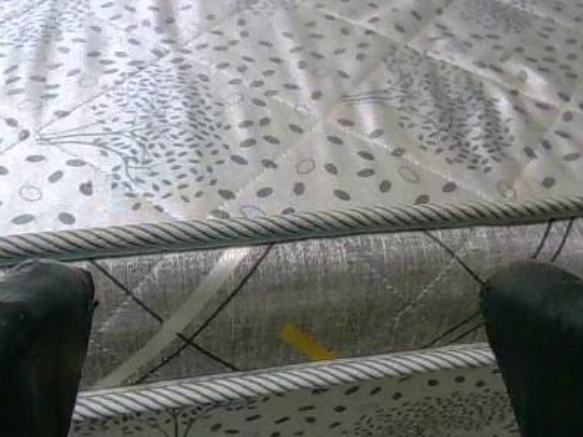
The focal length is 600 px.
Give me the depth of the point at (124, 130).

28.4 centimeters

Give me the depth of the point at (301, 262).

25.1 centimeters

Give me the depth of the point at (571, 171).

31.0 centimeters

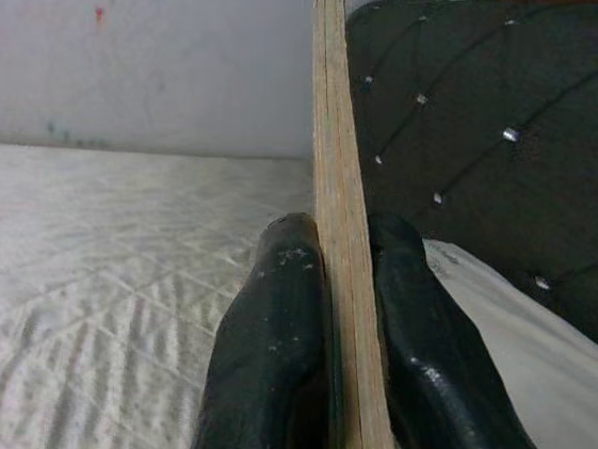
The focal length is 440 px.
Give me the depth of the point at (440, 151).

84.7 centimeters

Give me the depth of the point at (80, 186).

105.3 centimeters

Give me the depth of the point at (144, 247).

85.6 centimeters

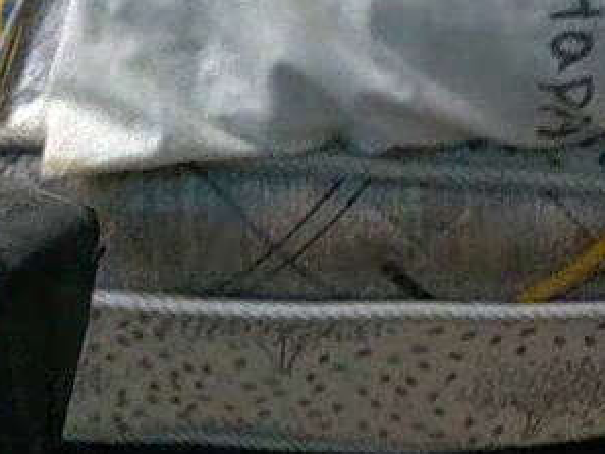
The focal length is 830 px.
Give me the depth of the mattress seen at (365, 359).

40.7 centimeters

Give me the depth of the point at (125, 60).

29.7 centimeters

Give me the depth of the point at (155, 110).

30.0 centimeters

